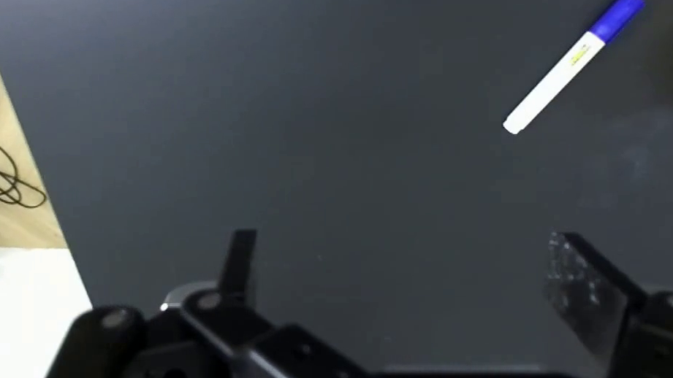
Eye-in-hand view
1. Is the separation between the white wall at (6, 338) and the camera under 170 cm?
Yep.
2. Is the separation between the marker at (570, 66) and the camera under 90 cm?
Yep.
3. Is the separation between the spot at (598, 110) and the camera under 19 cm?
Nope.
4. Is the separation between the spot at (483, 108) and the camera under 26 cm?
Nope.
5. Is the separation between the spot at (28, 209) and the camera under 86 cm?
Nope.
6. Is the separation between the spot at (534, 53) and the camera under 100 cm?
Yep.
